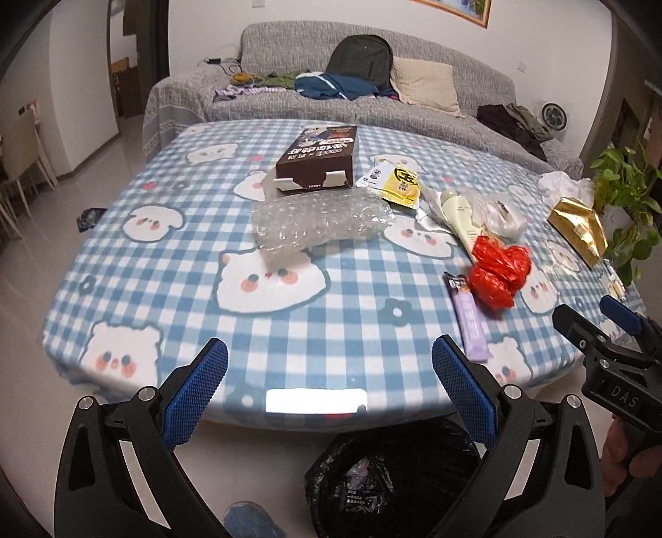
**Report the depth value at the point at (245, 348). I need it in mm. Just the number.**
185

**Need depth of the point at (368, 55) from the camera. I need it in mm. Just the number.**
1048

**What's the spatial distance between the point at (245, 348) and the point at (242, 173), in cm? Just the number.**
27

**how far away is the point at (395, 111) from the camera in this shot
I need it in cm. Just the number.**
90

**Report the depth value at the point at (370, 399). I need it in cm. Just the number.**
17

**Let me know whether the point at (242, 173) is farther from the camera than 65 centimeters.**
No.

